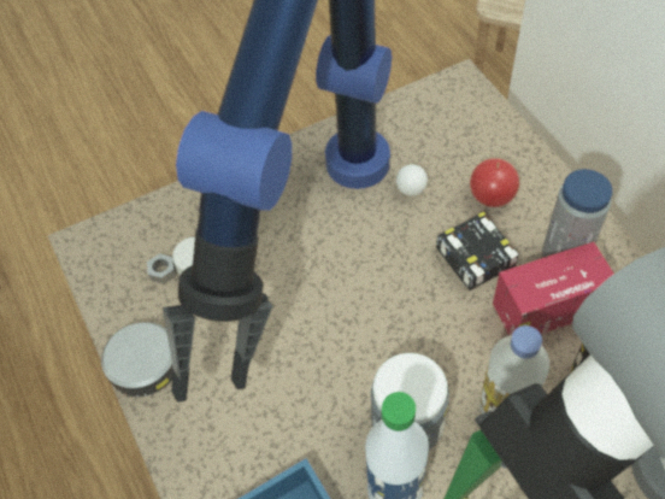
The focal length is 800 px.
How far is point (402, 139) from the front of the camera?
1162 mm

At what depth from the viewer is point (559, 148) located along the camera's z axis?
1.320 metres

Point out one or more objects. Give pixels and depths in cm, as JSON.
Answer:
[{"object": "jar", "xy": [578, 211], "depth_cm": 91.7}, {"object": "box", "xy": [476, 251], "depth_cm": 101.3}, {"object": "can", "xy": [137, 359], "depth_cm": 94.8}]

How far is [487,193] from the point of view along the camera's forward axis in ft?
3.431

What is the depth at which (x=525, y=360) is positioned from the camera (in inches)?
31.44

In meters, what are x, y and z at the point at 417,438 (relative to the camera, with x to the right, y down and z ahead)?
(0.078, 0.173, 0.736)

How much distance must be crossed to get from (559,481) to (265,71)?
39.6 centimetres

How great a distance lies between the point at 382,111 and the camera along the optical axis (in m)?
1.194

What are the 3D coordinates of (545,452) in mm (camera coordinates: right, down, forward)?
(136, 130, 506)

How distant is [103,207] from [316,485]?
5.422 ft

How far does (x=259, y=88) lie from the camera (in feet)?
2.210

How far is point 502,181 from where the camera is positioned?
1.039 metres

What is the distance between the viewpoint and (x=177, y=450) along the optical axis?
0.921 m

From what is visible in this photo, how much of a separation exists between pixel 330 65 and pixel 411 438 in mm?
462

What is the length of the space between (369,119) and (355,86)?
80 mm
